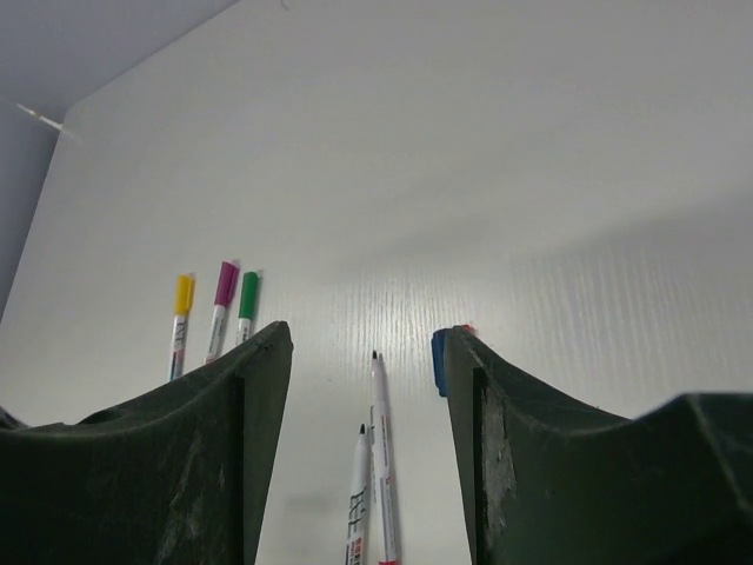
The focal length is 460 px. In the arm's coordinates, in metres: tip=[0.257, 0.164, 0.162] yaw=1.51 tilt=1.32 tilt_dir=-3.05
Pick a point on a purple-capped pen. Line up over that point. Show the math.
Purple-capped pen: at (228, 273)
Going straight down, the gripper lands at: (513, 393)
Error right in the picture ≈ -0.243 m
Error up in the picture ≈ 0.122 m
Picture right, in the arm's axes = (cos(yaw), sin(yaw)) = (cos(1.51), sin(1.51)) = (0.061, 0.998)
Picture up, in the arm's axes = (-sin(yaw), cos(yaw)) = (-0.998, 0.061)
Move = error right * picture right + error up * picture up = -0.243 * (0.061, 0.998) + 0.122 * (-0.998, 0.061) = (-0.137, -0.235) m
Target = tip + move = (0.257, 0.164) + (-0.137, -0.235) = (0.120, -0.071) m
Length of the move = sqrt((-0.137)^2 + (-0.235)^2) = 0.272 m
Lined up to begin with (within 0.02 m)? 0.272 >= 0.02, so no
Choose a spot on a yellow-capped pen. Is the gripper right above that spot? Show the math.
Yellow-capped pen: at (184, 291)
Going straight down, the gripper lands at: (513, 393)
Error right in the picture ≈ -0.304 m
Error up in the picture ≈ 0.117 m
Picture right, in the arm's axes = (cos(yaw), sin(yaw)) = (cos(1.51), sin(1.51)) = (0.061, 0.998)
Picture up, in the arm's axes = (-sin(yaw), cos(yaw)) = (-0.998, 0.061)
Move = error right * picture right + error up * picture up = -0.304 * (0.061, 0.998) + 0.117 * (-0.998, 0.061) = (-0.135, -0.296) m
Target = tip + move = (0.257, 0.164) + (-0.135, -0.296) = (0.122, -0.132) m
Length of the move = sqrt((-0.135)^2 + (-0.296)^2) = 0.325 m
Lined up (within 0.02 m)? 0.325 >= 0.02, so no
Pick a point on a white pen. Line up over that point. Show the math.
White pen: at (382, 465)
Going straight down, the gripper lands at: (513, 393)
Error right in the picture ≈ -0.084 m
Error up in the picture ≈ -0.039 m
Picture right, in the arm's axes = (cos(yaw), sin(yaw)) = (cos(1.51), sin(1.51)) = (0.061, 0.998)
Picture up, in the arm's axes = (-sin(yaw), cos(yaw)) = (-0.998, 0.061)
Move = error right * picture right + error up * picture up = -0.084 * (0.061, 0.998) + (-0.039) * (-0.998, 0.061) = (0.034, -0.086) m
Target = tip + move = (0.257, 0.164) + (0.034, -0.086) = (0.291, 0.078) m
Length of the move = sqrt(0.034^2 + (-0.086)^2) = 0.092 m
Lined up to begin with (within 0.02 m)? 0.092 >= 0.02, so no
